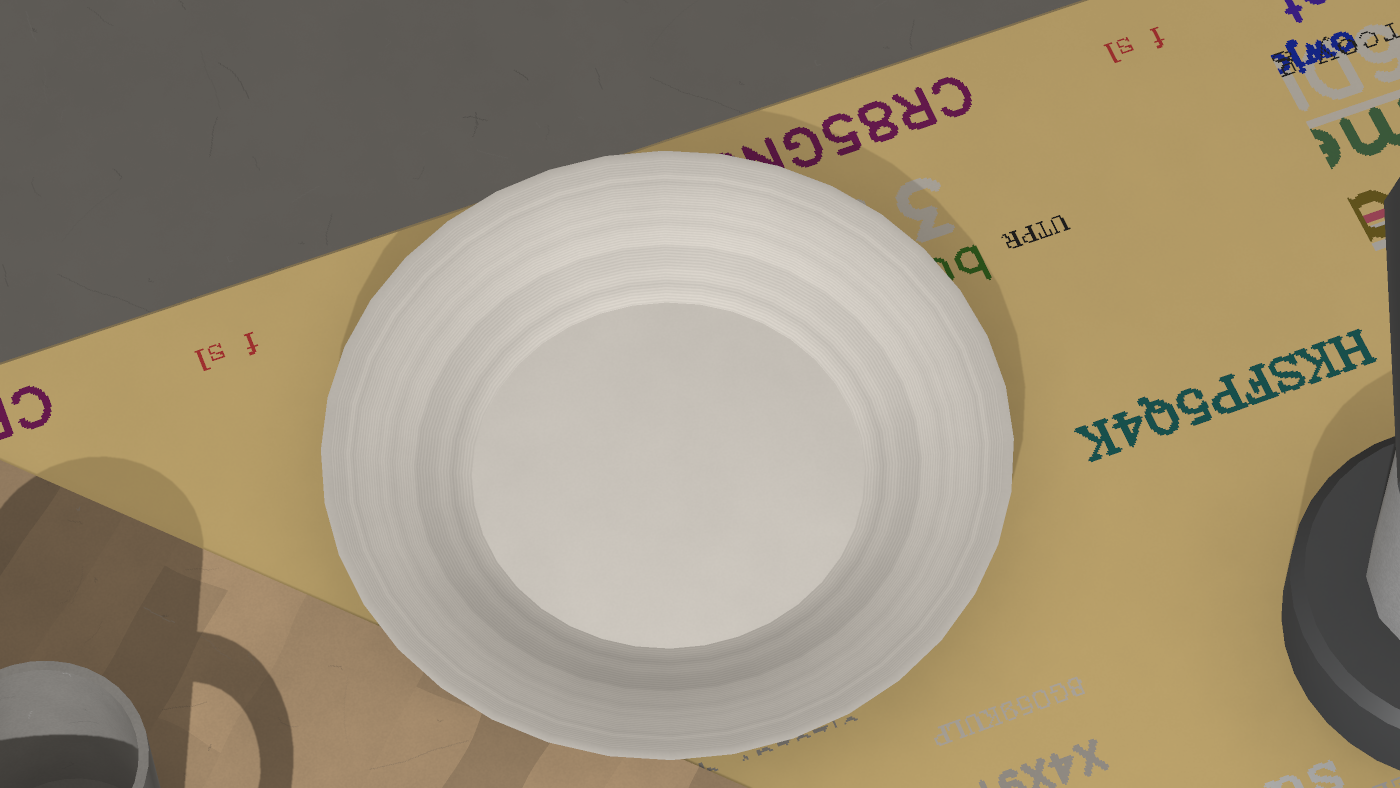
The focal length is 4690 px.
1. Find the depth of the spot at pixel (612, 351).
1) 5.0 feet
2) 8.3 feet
1) 5.0 feet
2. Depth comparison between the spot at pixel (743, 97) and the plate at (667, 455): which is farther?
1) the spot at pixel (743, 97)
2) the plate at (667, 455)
1) the spot at pixel (743, 97)
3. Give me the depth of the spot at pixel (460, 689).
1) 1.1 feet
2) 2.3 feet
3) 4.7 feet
3) 4.7 feet
